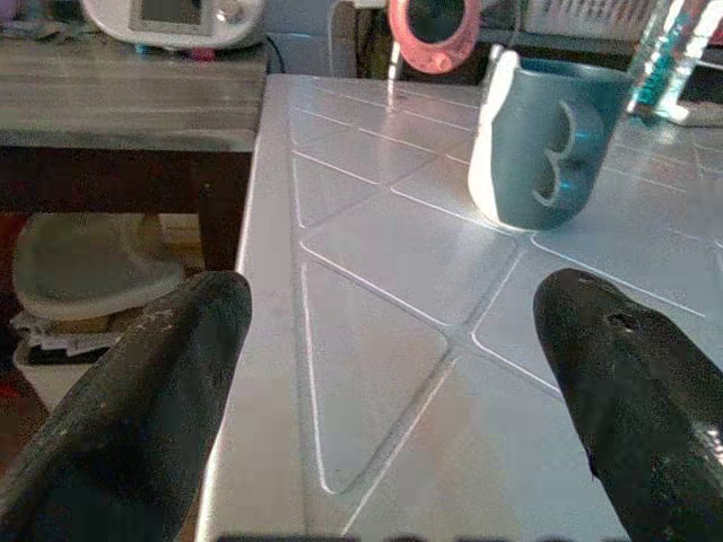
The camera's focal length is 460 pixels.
| point (493, 105) camera range | 25 cm |
| point (476, 155) range from camera | 28 cm |
| point (649, 431) observed depth | 6 cm |
